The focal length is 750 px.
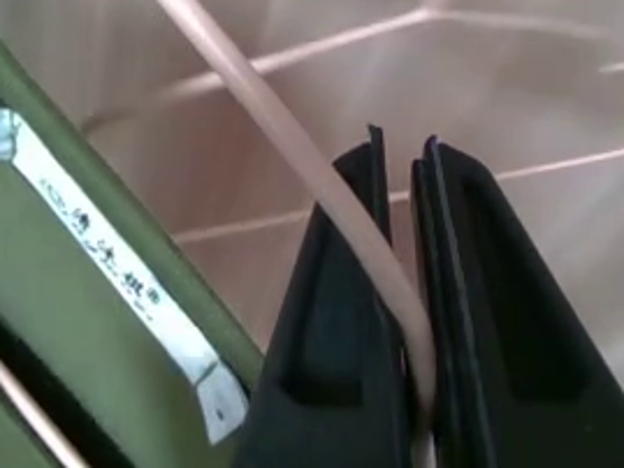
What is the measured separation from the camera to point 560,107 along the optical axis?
1.955 feet

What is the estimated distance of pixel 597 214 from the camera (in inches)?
26.32

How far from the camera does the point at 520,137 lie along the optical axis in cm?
63.3

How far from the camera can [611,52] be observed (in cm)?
54.0

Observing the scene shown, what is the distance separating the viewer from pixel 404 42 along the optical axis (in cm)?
59.6

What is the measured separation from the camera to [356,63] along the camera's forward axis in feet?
2.06

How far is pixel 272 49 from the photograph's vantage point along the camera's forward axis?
2.096ft

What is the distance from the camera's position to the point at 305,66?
0.65m
